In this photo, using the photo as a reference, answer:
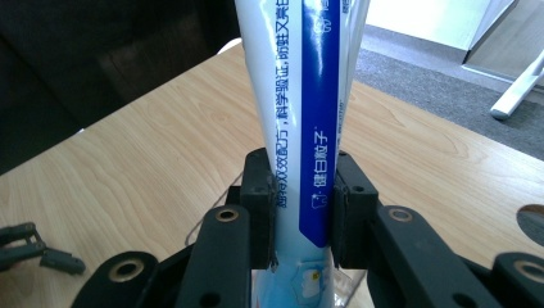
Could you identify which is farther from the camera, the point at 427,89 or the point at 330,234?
the point at 427,89

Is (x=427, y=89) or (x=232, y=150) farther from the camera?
(x=427, y=89)

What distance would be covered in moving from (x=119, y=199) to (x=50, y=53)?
3.301ft

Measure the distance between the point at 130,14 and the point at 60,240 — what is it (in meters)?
1.170

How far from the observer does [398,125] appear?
38.2cm

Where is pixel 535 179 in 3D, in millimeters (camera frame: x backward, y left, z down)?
(-307, -292, 28)

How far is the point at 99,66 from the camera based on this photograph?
3.841 ft

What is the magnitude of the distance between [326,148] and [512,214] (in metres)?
0.315

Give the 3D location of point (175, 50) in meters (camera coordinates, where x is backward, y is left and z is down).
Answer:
(-1.430, 0.496, -0.530)

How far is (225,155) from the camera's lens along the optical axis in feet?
1.258

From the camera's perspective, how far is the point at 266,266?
8.2 centimetres

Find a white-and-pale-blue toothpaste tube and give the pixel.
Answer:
[302, 128]

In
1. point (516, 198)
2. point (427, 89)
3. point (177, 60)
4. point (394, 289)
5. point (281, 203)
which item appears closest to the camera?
point (394, 289)

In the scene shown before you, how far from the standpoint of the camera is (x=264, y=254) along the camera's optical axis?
81 mm

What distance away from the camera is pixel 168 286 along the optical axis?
0.208 feet

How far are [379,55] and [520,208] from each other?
4.652 ft

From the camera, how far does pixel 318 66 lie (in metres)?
0.075

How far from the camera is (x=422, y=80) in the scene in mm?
1357
